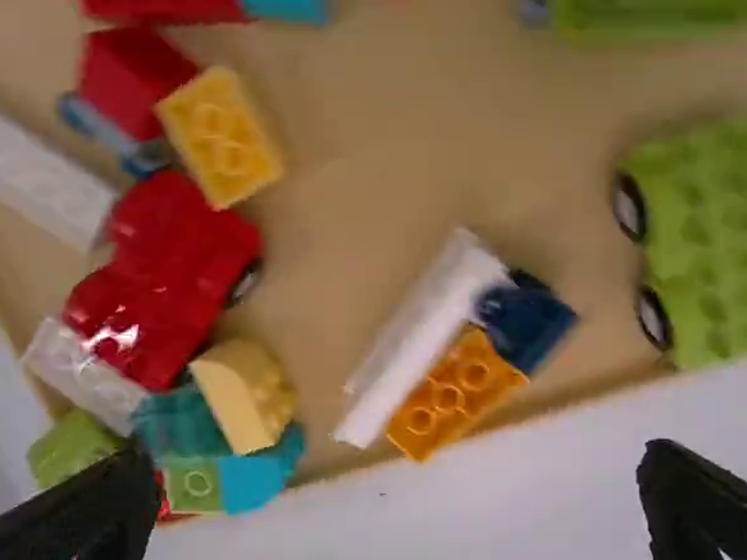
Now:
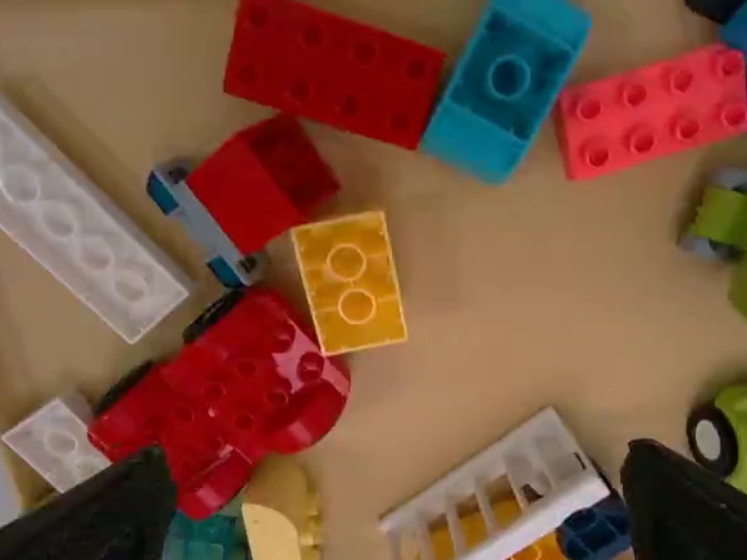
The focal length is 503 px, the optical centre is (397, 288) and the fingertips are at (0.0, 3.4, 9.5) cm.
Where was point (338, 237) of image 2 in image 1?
[198, 101]
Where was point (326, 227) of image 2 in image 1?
[185, 95]
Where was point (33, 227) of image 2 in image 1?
out of view
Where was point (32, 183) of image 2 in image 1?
out of view
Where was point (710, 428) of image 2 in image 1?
[628, 201]
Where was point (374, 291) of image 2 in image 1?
[243, 141]
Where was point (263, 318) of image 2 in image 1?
[167, 193]
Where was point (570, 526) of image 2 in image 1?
[495, 324]
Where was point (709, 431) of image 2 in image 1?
[628, 204]
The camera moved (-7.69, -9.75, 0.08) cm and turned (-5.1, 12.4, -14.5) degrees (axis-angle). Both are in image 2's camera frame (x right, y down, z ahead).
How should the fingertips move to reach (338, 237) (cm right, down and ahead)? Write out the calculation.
Match in image 1: (198, 101)
Lens distortion: small
Corrected for the turn = (198, 101) rotated by (5.1, -12.4, 14.5) degrees = (117, -43)
Shift in y = -43 - 237 = -280 px
Pixels from centre = -43 - 288 = -331 px
Depth = (focal length × move down - pixels from centre × move ahead) / shift = (503 × (-9.75) - (-331) × 0.08) / (-280) = (-4904.25 - (-26.48)) / (-280) = -4877.77 / (-280) = 17.4 cm
Right of the camera = (x - centre x) × depth / focal length = (338 - 397) × 17.4 / 503 = -2.0 cm
Down from the camera = (y - centre y) × depth / focal length = (237 - 288) × 17.4 / 503 = -1.8 cm
From the fingertips = (right, down, depth) - fingertips = (-2.0, -1.8, 17.4) - (0.0, 3.4, 9.5) = (-2.0, -5.2, 7.9) cm
Between the fingers? no
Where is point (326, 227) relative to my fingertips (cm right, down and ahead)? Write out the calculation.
Match in image 1: (185, 95)
Lens distortion: small
Corrected for the turn = (185, 95) rotated by (5.1, -12.4, 14.5) degrees = (103, -56)
Shift in y = -56 - 227 = -283 px
Pixels from centre = -56 - 288 = -344 px
Depth = (focal length × move down - pixels from centre × move ahead) / shift = (503 × (-9.75) - (-344) × 0.08) / (-283) = (-4904.25 - (-27.52)) / (-283) = -4876.73 / (-283) = 17.2 cm
Right of the camera = (x - centre x) × depth / focal length = (326 - 397) × 17.2 / 503 = -2.4 cm
Down from the camera = (y - centre y) × depth / focal length = (227 - 288) × 17.2 / 503 = -2.1 cm
From the fingertips = (right, down, depth) - fingertips = (-2.4, -2.1, 17.2) - (0.0, 3.4, 9.5) = (-2.4, -5.5, 7.7) cm
Between the fingers? no
